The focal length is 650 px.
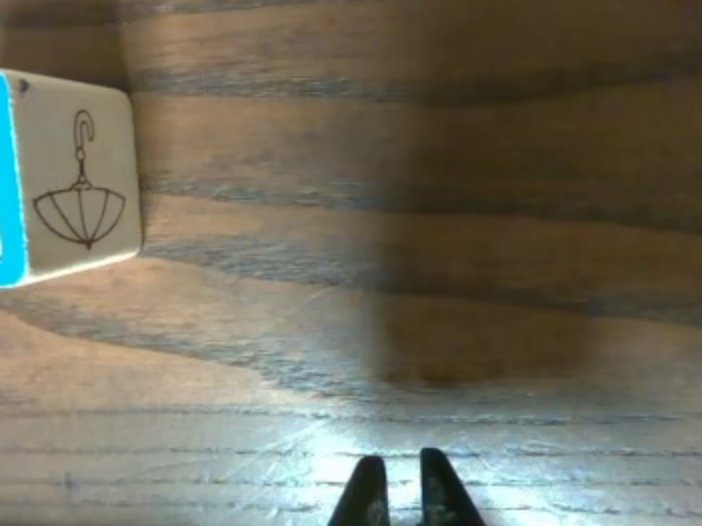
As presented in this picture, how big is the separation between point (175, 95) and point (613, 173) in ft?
0.248

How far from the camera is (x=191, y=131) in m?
0.117

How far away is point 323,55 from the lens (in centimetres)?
10.9

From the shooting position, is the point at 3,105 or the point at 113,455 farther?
the point at 113,455

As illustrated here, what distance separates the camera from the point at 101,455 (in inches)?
5.18

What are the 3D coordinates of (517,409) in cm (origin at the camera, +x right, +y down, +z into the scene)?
(2.9, 2.5, 11.0)

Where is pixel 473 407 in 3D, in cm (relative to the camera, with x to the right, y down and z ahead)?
(2.1, 2.5, 11.1)

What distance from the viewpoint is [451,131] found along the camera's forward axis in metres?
0.106

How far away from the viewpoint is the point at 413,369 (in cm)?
11.3

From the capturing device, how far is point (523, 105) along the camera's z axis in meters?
0.103

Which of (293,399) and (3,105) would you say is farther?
(293,399)

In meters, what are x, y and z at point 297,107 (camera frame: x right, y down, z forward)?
(-0.009, -0.026, 0.112)

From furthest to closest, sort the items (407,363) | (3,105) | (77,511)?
(77,511)
(407,363)
(3,105)

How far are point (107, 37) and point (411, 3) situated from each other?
0.055 metres

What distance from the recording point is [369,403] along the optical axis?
11.6cm

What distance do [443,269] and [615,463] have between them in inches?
1.73

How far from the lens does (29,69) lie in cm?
12.3

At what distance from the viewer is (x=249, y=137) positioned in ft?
0.375

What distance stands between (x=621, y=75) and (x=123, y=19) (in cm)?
8.5

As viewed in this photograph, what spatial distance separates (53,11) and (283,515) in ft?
0.335

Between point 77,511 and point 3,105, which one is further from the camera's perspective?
point 77,511

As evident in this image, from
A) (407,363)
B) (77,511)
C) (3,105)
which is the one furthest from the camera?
(77,511)

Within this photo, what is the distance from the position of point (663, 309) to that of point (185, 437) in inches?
3.53
